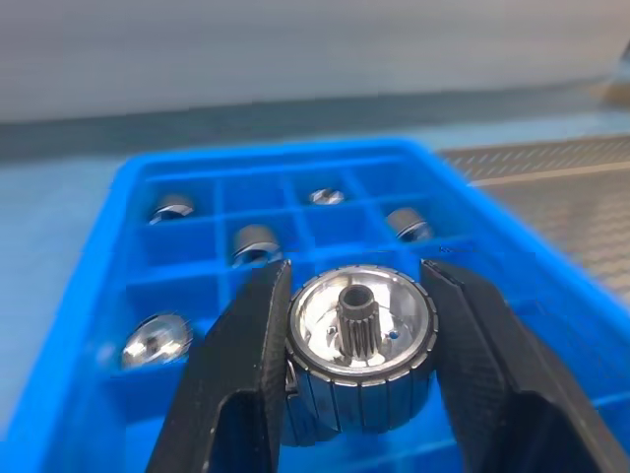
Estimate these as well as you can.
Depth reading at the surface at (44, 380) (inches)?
5.0 inches
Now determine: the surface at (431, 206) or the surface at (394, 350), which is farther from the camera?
the surface at (431, 206)
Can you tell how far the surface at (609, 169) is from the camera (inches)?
16.7 inches
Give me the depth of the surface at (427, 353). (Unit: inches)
3.2 inches
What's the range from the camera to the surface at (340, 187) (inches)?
12.1 inches
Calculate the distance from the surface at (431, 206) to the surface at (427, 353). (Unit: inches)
8.1 inches
